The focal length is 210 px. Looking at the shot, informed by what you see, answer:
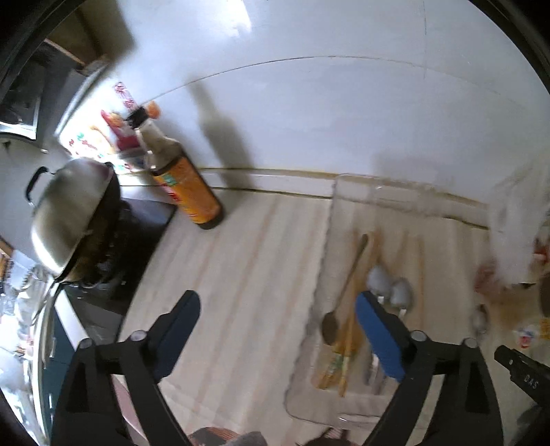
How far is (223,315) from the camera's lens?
0.913 ft

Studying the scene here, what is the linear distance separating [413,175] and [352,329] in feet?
0.737

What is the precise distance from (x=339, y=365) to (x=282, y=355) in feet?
0.239

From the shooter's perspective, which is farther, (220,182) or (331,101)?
(220,182)

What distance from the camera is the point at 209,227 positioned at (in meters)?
0.360

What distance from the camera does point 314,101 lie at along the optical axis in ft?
0.686

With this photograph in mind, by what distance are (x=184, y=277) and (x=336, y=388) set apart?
0.285 metres

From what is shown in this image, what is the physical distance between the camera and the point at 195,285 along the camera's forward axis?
1.029ft

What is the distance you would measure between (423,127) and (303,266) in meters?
0.242

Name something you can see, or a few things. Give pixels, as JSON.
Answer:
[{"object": "clear tray", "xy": [338, 192]}]

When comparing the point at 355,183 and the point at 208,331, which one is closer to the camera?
the point at 208,331

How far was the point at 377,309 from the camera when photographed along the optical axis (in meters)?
0.086

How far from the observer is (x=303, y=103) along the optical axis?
216 mm

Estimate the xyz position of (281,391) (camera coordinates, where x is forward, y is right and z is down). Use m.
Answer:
(0.207, 0.005, 0.199)

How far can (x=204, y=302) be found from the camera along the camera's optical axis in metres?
0.295

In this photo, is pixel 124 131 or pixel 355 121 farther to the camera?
pixel 124 131

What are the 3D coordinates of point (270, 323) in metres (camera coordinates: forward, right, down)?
(0.259, -0.009, 0.120)

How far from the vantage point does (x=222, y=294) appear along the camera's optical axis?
0.968 feet
